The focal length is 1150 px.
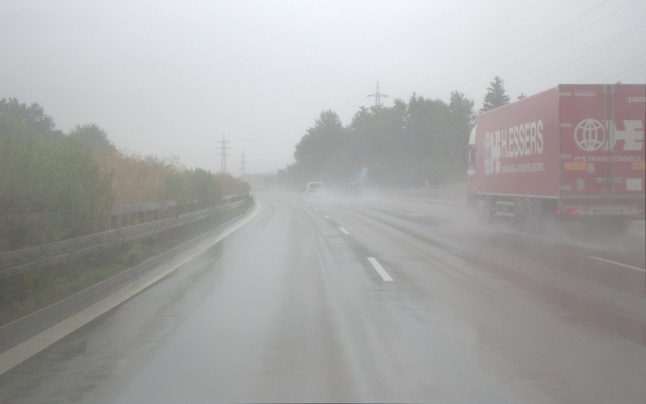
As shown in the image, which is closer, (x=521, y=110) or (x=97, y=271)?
(x=97, y=271)

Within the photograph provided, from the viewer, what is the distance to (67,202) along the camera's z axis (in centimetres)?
1720

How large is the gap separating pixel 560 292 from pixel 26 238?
56.1 feet

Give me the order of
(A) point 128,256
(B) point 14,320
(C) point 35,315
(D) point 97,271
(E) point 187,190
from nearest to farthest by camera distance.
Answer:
(B) point 14,320
(C) point 35,315
(D) point 97,271
(A) point 128,256
(E) point 187,190

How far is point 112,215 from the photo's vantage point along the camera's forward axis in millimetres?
19988

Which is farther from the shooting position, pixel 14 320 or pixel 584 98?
pixel 584 98

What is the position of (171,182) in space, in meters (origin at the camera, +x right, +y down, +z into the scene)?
(-4.17, -0.43, 32.20)

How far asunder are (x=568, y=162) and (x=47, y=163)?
54.2ft

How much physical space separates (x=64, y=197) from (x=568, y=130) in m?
16.7

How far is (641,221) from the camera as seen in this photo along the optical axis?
2845 centimetres

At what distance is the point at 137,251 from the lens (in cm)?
2026

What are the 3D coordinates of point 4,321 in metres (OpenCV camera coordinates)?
(-3.33, 1.28, 12.13)

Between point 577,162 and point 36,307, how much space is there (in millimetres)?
18202

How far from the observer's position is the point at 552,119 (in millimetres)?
28531

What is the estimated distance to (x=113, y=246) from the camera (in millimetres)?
19387

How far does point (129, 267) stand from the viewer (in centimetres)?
1905

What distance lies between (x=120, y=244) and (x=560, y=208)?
13.0 m

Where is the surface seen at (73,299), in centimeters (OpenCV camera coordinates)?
(-316, 129, 1472)

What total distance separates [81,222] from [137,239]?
5.22m

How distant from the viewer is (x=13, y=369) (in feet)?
31.7

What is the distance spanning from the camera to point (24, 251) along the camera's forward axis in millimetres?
14105

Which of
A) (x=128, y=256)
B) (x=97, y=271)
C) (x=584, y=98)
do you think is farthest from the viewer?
(x=584, y=98)

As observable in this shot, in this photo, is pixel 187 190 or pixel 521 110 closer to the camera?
pixel 521 110
